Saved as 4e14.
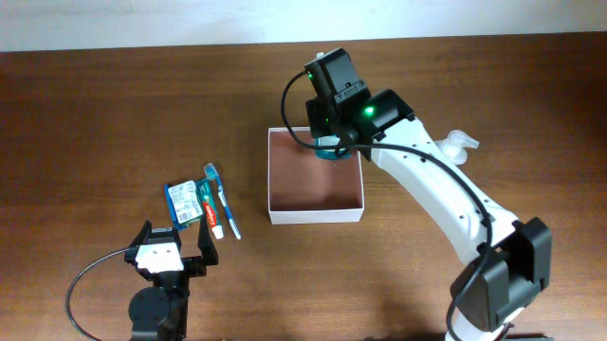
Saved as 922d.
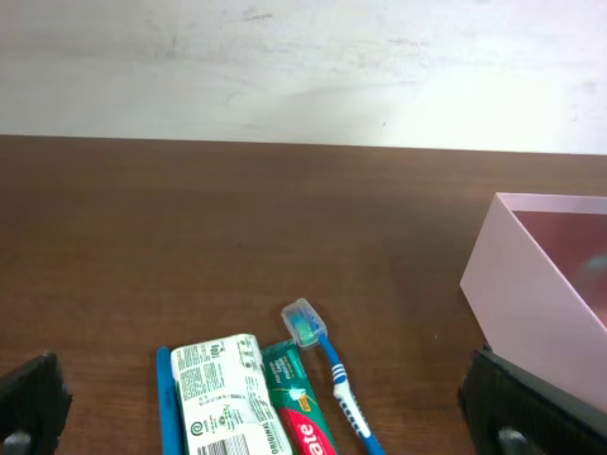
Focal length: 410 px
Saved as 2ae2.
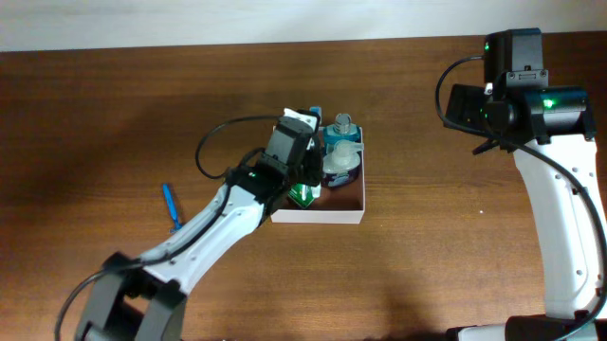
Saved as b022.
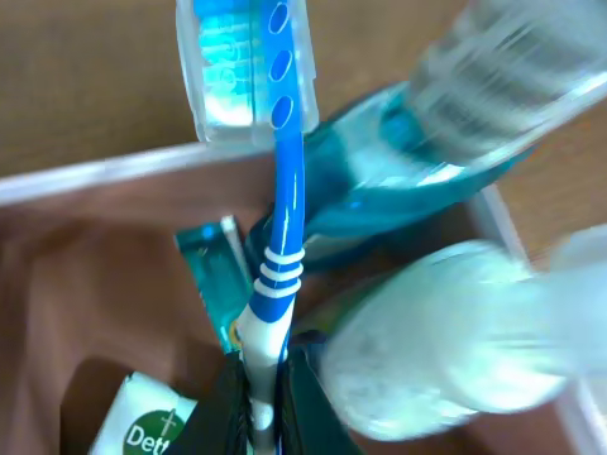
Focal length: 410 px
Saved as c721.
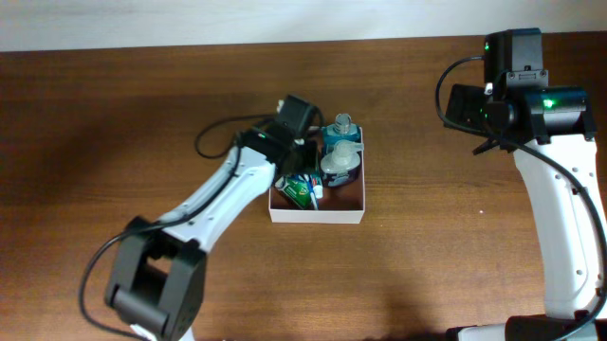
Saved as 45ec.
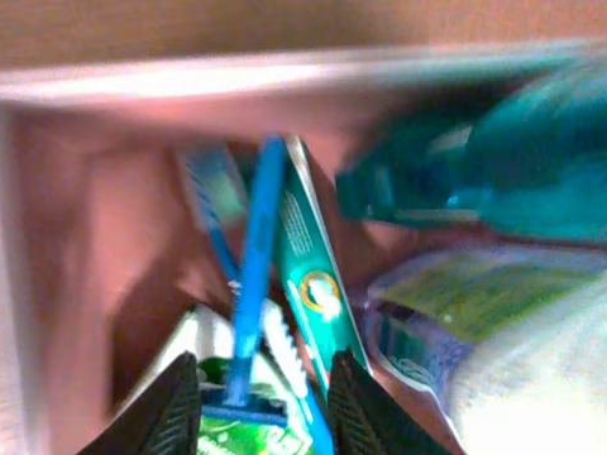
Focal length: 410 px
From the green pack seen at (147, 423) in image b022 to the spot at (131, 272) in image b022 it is 7.7 centimeters.
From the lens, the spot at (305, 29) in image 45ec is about 19.4 centimeters away.
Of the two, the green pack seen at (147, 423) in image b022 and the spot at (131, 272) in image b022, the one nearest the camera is the green pack seen at (147, 423) in image b022.
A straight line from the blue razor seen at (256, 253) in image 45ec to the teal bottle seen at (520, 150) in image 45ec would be 9.8 centimeters long.
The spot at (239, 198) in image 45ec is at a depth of 17.8 centimeters.
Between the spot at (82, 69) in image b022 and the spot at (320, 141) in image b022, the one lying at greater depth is the spot at (82, 69) in image b022.
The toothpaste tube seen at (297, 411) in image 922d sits 24.1 centimeters from the camera.
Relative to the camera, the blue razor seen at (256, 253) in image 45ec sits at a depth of 15.9 centimeters.
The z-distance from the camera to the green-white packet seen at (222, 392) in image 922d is 23.1 centimeters.
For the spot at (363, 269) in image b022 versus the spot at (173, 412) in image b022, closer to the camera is the spot at (173, 412) in image b022.
